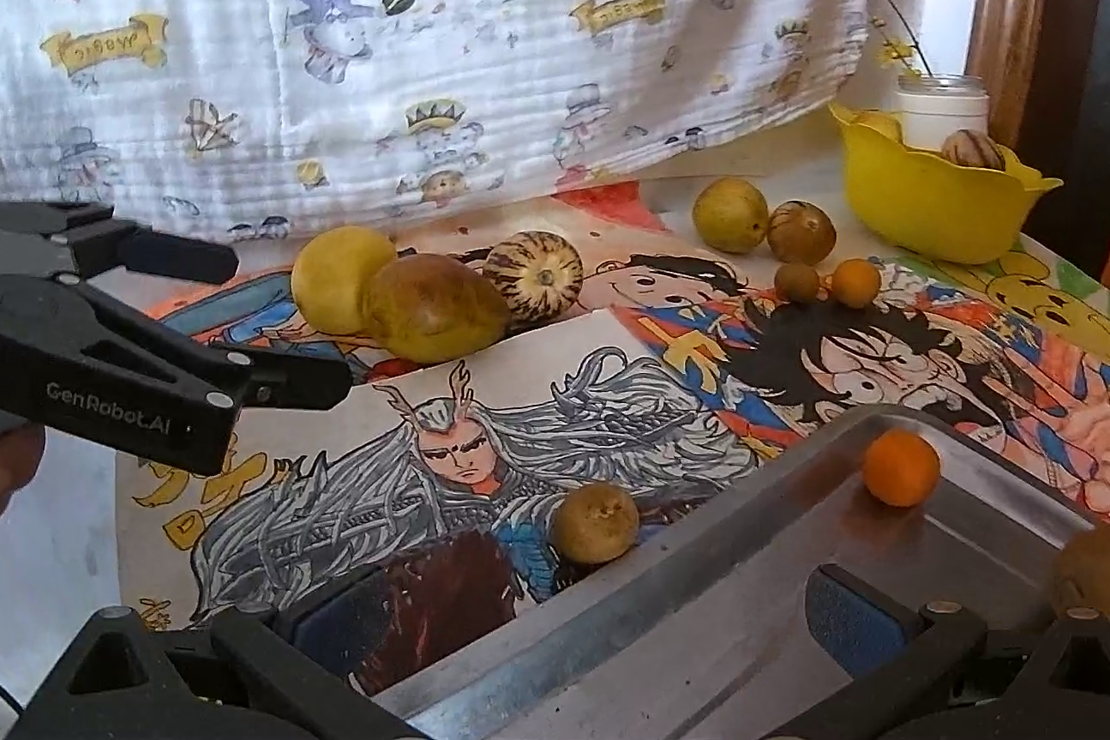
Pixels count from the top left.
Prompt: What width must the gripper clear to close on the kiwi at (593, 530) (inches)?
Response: approximately 1.1 inches

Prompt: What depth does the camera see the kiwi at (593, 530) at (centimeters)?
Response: approximately 19.3 centimeters

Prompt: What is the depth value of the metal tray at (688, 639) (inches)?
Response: approximately 7.3 inches

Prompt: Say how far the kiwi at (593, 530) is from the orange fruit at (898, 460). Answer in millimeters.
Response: approximately 126 millimeters

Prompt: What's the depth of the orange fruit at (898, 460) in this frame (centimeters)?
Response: approximately 23.1 centimeters

